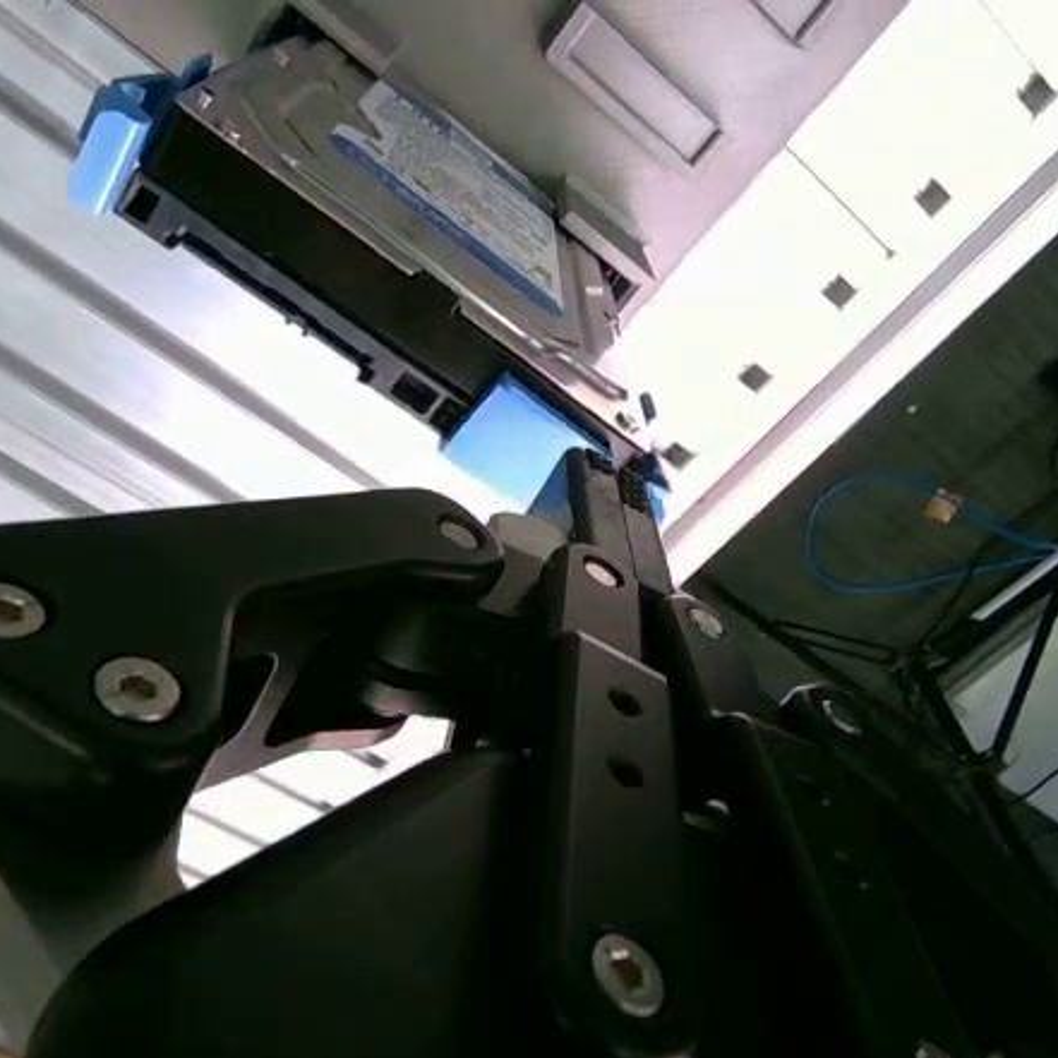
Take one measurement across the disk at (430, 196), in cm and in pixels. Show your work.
True size ≈ 9.6 cm
Endpoints: (244, 60), (616, 332)
Apparent size = √((616 − 244)² + (332 − 60)²) = 461 px
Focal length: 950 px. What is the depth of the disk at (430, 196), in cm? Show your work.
Distance = focal length × true size / apparent size = 950 × 9.6 / 461 = 19.8 cm
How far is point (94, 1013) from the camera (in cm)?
5.5
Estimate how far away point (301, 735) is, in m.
0.106
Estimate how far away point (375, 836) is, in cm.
7.5
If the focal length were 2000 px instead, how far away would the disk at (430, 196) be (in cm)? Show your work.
Distance = focal length × true size / apparent size = 2000 × 9.6 / 461 = 41.6 cm
